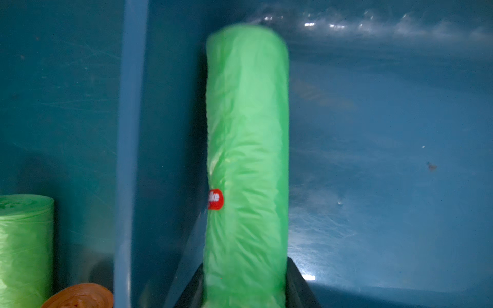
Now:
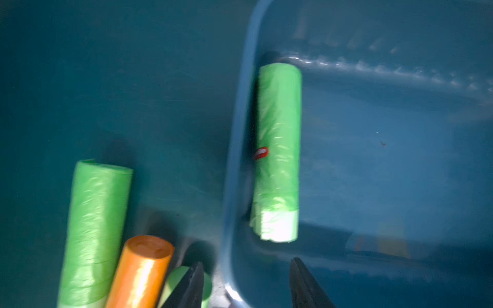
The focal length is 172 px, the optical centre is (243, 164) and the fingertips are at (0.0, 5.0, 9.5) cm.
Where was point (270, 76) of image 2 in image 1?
[225, 52]
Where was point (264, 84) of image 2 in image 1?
[216, 66]
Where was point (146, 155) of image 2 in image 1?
[71, 180]
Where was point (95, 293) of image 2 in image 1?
out of view
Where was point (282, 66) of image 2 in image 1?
[248, 32]
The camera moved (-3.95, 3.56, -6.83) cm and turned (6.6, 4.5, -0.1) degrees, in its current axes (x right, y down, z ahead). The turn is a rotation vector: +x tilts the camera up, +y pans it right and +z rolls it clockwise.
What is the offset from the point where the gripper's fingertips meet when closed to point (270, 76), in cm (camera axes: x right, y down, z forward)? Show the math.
In image 1: (225, 52)
Lens distortion: small
Corrected for the turn = (225, 52) rotated by (-6.6, -4.5, 0.1) degrees = (213, 77)
Shift in x = 213 - 270 = -57 px
Pixels from centre = 213 - 243 = -30 px
Depth = (focal length × move right - pixels from centre × move ahead) / shift = (172 × (-3.95) - (-30) × (-6.83)) / (-57) = (-679.4 - 204.9) / (-57) = -884.3 / (-57) = 15.5 cm
Right of the camera ≈ 2.4 cm
Down from the camera ≈ -7.4 cm
Offset = (right, down, depth) - fingertips = (2.4, -7.4, 15.5) - (0.0, 5.0, 9.5) = (2.4, -12.4, 6.0) cm
Between the fingers? no
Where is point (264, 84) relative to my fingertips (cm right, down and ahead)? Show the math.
In image 1: (216, 66)
Lens distortion: small
Corrected for the turn = (216, 66) rotated by (-6.6, -4.5, 0.1) degrees = (204, 89)
Shift in x = 204 - 264 = -60 px
Pixels from centre = 204 - 243 = -39 px
Depth = (focal length × move right - pixels from centre × move ahead) / shift = (172 × (-3.95) - (-39) × (-6.83)) / (-60) = (-679.4 - 266.37) / (-60) = -945.77 / (-60) = 15.8 cm
Right of the camera ≈ 2.0 cm
Down from the camera ≈ -6.9 cm
Offset = (right, down, depth) - fingertips = (2.0, -6.9, 15.8) - (0.0, 5.0, 9.5) = (2.0, -11.9, 6.3) cm
Between the fingers? no
